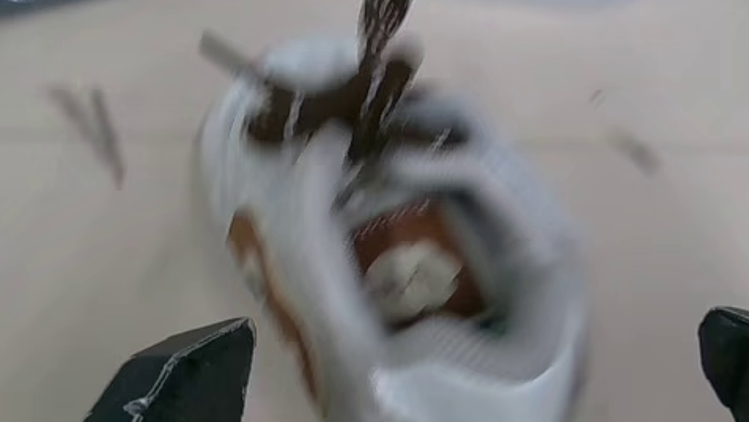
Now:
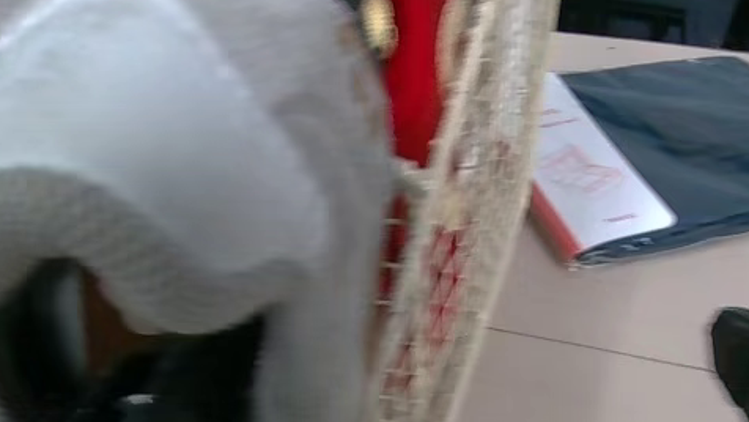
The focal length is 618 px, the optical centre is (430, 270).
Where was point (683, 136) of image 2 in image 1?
out of view
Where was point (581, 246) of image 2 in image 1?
out of view
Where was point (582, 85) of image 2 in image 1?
out of view
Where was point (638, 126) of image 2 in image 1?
out of view
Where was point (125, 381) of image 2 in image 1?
on the gripper
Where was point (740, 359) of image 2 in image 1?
on the gripper
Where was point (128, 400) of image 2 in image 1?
on the gripper
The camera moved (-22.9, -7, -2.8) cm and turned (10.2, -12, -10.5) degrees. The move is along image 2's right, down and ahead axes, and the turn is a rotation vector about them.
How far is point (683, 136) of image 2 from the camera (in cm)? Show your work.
Match in image 1: out of view, so can't triangulate
Depth by eye: about 36.5 cm
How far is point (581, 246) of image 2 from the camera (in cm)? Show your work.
Match in image 1: out of view, so can't triangulate
Depth by eye: about 30.5 cm
